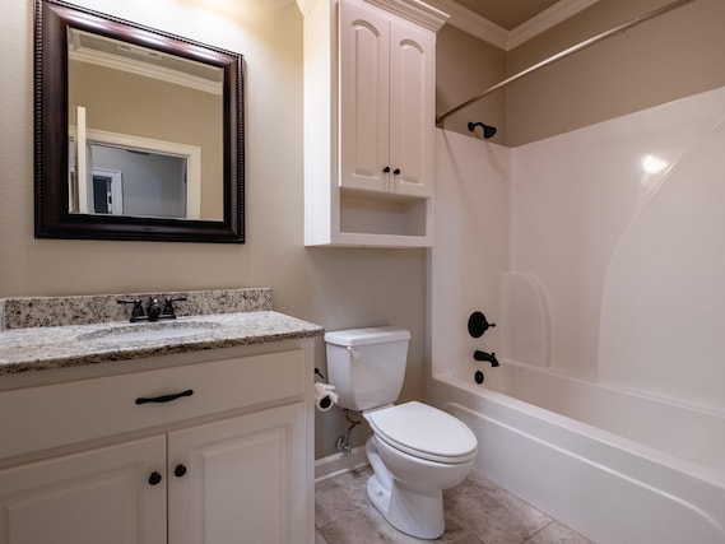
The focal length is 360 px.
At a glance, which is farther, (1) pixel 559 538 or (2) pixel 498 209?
(2) pixel 498 209

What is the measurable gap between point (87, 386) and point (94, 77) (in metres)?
1.14

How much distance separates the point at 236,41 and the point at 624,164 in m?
2.07

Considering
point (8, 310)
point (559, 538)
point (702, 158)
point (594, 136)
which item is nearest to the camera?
point (8, 310)

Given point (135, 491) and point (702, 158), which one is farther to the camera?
point (702, 158)

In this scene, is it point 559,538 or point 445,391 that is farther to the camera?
point 445,391

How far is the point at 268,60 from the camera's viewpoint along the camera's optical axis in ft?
5.43

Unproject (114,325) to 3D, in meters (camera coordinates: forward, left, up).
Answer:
(1.28, 0.88, -0.19)

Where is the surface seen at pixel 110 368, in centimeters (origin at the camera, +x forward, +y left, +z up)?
(90, 63, -24)

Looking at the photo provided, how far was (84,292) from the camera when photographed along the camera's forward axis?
1.32m

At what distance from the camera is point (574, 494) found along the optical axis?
1.43 metres

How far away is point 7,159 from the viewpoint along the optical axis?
1210 mm

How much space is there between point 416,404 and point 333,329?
1.78 feet

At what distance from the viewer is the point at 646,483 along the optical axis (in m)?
1.22

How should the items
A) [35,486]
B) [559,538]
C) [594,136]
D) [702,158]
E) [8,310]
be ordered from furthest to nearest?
1. [594,136]
2. [702,158]
3. [559,538]
4. [8,310]
5. [35,486]

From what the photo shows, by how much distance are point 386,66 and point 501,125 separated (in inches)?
48.6

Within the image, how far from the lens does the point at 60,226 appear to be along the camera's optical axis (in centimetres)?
127

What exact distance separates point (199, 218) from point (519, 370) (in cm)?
210

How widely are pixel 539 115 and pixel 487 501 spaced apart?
229 cm

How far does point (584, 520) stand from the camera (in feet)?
4.59

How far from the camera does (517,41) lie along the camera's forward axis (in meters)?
2.46

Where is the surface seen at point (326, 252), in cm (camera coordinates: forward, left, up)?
(182, 18, 10)

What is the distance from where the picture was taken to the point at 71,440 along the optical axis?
2.82ft
